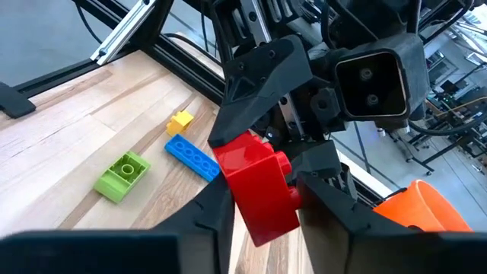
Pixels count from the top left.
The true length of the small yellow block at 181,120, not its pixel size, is 4.6 cm.
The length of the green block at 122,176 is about 5.8 cm.
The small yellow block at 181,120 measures 2.9 cm across.
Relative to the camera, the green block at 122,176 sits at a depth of 27.8 cm.
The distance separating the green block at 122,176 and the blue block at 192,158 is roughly 10.6 cm.
